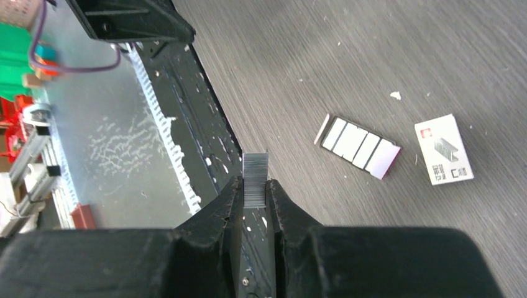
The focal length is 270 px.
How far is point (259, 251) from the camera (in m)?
0.355
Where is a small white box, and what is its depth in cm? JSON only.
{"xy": [449, 169], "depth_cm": 22.7}
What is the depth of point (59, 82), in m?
0.647
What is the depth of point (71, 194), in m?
0.637
